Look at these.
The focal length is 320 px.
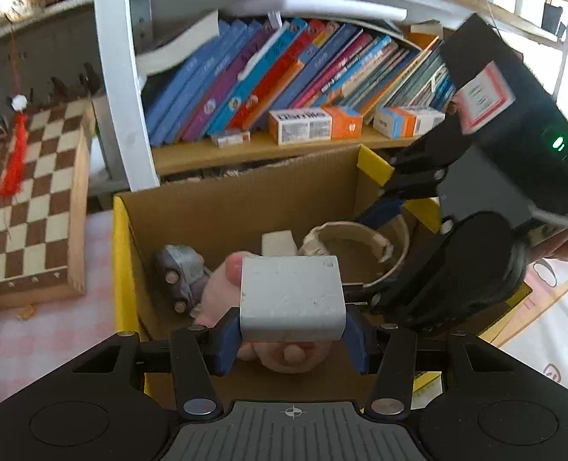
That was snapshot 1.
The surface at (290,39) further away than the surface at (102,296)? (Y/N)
Y
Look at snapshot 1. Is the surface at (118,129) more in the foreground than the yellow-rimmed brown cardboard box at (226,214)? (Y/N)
N
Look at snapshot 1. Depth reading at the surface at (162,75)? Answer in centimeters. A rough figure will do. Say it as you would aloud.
forty-three centimetres
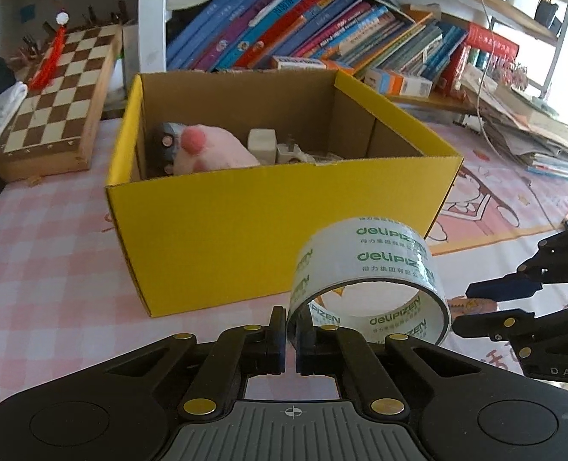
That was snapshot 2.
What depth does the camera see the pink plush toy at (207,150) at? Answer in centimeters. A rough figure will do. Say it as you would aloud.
twenty-six centimetres
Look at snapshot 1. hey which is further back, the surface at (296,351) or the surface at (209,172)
the surface at (209,172)
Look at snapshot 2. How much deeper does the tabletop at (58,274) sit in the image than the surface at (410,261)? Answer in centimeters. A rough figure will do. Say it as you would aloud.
eleven centimetres
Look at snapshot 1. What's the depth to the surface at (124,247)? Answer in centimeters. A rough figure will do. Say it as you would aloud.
twenty-one centimetres
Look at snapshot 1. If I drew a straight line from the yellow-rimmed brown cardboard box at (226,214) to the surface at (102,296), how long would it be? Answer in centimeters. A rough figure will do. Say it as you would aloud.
seventeen centimetres
